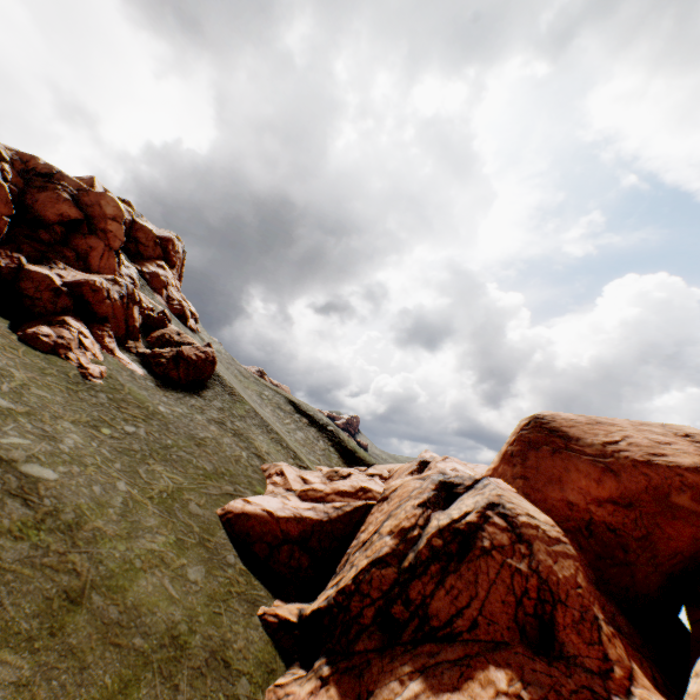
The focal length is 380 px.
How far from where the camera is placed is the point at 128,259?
171 ft

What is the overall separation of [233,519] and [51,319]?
21.5 meters

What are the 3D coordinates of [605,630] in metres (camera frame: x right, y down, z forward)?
(9.01, 9.88, 13.51)

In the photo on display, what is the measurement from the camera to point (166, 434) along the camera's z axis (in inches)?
1095

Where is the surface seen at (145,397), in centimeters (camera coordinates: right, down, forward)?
(-1658, 381, 3058)

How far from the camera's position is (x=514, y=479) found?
20.7 meters

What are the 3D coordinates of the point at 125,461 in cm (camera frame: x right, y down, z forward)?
(-1340, 666, 2261)

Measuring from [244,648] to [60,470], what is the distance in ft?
39.0

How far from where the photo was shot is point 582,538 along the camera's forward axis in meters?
17.6

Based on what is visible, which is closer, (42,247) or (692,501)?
(692,501)

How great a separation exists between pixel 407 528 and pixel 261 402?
1727 inches

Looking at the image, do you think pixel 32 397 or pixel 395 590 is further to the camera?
pixel 32 397

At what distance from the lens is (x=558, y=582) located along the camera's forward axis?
14.6m

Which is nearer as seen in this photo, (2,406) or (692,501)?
(692,501)

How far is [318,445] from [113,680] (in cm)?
4708

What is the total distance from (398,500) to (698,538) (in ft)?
44.3

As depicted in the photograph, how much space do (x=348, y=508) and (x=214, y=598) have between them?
912 centimetres

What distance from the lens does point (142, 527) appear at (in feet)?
61.9

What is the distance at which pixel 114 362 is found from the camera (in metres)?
32.1

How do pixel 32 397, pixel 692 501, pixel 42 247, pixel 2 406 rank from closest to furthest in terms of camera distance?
pixel 692 501
pixel 2 406
pixel 32 397
pixel 42 247

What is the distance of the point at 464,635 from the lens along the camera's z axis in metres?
14.3

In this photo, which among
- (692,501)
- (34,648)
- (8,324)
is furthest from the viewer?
(8,324)

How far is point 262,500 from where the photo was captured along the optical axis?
25325mm
